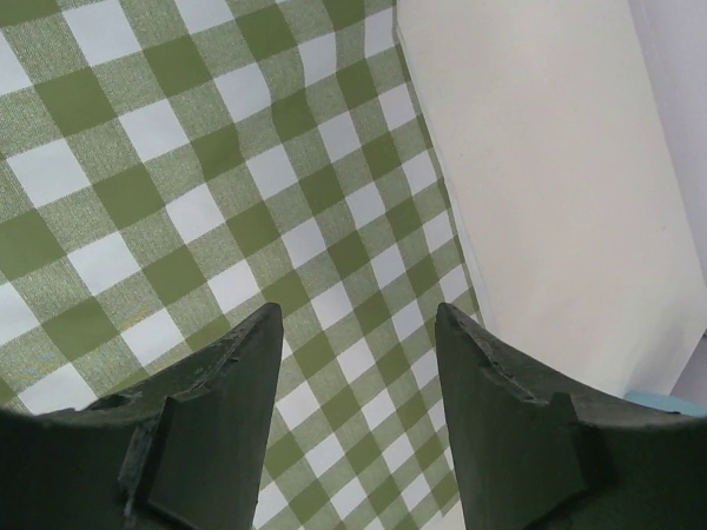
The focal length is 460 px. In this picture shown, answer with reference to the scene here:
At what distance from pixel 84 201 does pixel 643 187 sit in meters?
0.526

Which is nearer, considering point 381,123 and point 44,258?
point 44,258

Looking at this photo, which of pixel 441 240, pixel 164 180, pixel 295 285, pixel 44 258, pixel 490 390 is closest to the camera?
pixel 490 390

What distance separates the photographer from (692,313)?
616mm

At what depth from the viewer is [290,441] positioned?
0.305 metres

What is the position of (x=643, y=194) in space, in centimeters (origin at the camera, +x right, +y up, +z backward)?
(32.0, 7.7, -49.4)

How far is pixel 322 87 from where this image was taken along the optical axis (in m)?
0.273

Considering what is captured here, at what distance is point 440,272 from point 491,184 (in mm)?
85

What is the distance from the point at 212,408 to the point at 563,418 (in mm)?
54

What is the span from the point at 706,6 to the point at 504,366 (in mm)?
486

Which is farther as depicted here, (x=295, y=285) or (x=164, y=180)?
(x=295, y=285)

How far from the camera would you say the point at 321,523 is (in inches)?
13.05

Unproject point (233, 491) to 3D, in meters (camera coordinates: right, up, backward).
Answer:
(-0.024, -0.045, -0.091)

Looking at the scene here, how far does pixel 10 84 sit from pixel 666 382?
73.9 cm

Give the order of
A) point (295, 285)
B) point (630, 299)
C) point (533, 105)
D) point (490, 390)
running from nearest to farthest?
point (490, 390) → point (295, 285) → point (533, 105) → point (630, 299)

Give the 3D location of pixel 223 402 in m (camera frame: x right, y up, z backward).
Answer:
(-0.023, -0.025, -0.083)

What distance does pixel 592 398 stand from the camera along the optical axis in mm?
74

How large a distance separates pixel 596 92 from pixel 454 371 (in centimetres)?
40.8

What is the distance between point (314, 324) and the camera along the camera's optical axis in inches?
11.78

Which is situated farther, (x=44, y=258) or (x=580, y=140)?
(x=580, y=140)

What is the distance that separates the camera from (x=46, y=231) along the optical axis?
21.3 centimetres

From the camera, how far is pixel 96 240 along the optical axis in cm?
22.4

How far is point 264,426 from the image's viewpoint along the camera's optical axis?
0.120 metres
